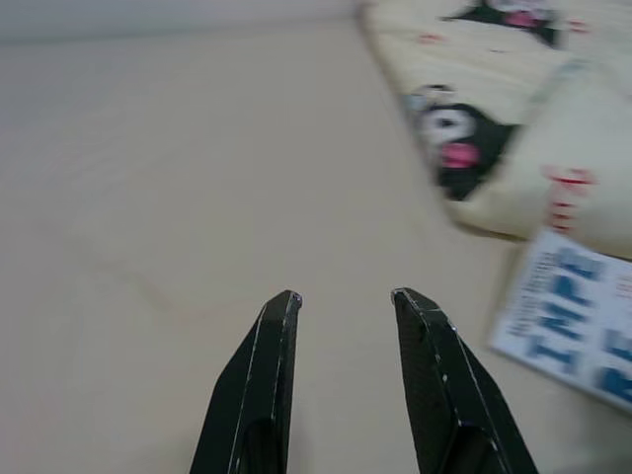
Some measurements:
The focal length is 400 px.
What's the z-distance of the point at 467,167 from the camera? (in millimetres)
The camera is 530 millimetres from the point at 467,167.
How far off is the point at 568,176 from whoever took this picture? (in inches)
Estimated at 17.5 inches.
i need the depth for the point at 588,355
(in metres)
It's 0.390 metres away.
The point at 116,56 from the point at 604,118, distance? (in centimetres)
approx 86.4 centimetres
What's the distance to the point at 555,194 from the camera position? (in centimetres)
The point at 555,194 sits about 44.5 centimetres away.
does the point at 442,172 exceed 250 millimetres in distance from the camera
yep
